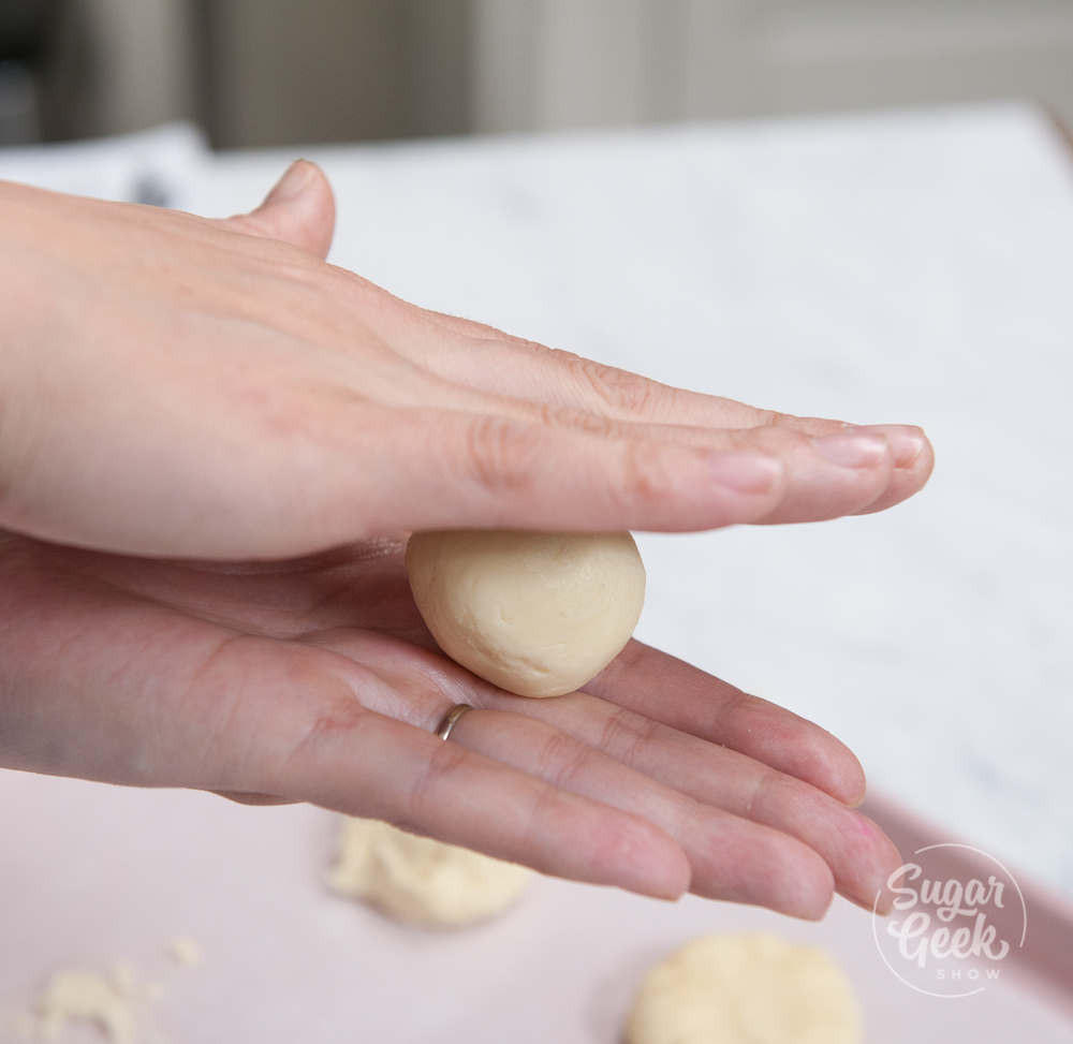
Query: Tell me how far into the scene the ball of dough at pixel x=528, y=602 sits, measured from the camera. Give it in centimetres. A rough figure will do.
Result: That's 30 cm.
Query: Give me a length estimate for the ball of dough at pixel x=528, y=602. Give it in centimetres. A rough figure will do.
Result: I make the ball of dough at pixel x=528, y=602 about 4 cm.
